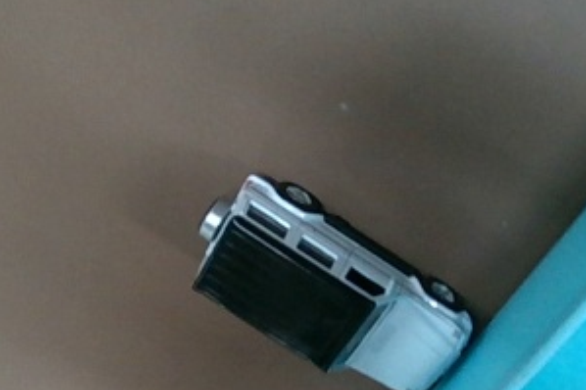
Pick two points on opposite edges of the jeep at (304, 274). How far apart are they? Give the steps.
Physical size ≈ 12.9 cm
Opposite edges: (207, 212), (447, 367)
Size in pixels = √((447 − 207)² + (367 − 212)²) = 286 px
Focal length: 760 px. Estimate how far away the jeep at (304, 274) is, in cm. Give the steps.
Depth = focal length × physical size ÷ size in pixels = 760 × 12.9 ÷ 286 = 34.3 cm
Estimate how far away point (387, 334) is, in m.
0.34
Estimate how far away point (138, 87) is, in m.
0.35
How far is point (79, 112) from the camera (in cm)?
36.0
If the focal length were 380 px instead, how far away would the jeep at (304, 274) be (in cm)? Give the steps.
Depth = focal length × physical size ÷ size in pixels = 380 × 12.9 ÷ 286 = 17.1 cm
